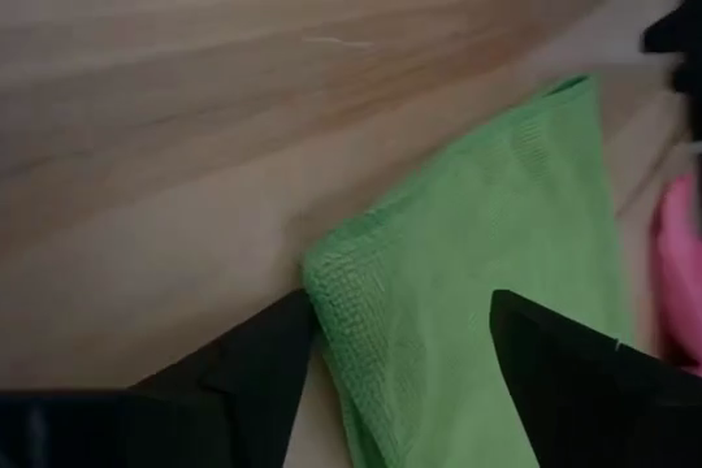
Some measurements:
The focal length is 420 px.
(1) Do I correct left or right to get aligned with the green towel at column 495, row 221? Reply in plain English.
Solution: Going by the photo, right.
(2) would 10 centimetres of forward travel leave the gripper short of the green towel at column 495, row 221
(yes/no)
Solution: No.
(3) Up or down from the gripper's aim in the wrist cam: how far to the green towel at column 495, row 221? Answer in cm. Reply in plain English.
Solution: I'd say 0.8 centimetres up.
